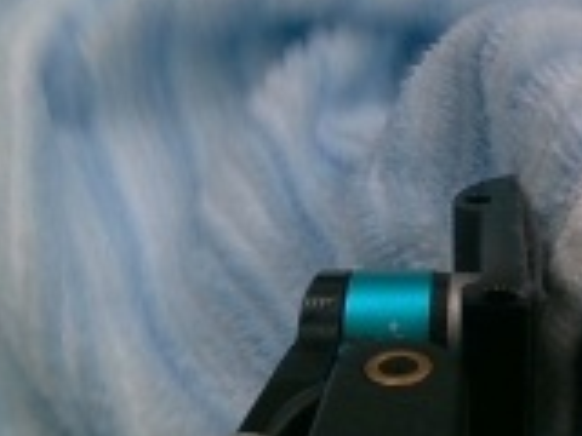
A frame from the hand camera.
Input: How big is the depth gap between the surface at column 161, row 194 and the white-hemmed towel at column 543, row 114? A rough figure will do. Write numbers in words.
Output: Seven centimetres
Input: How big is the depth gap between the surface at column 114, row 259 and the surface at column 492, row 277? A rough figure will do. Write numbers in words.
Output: Eight centimetres
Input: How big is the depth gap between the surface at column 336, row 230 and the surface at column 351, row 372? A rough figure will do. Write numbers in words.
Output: Nine centimetres
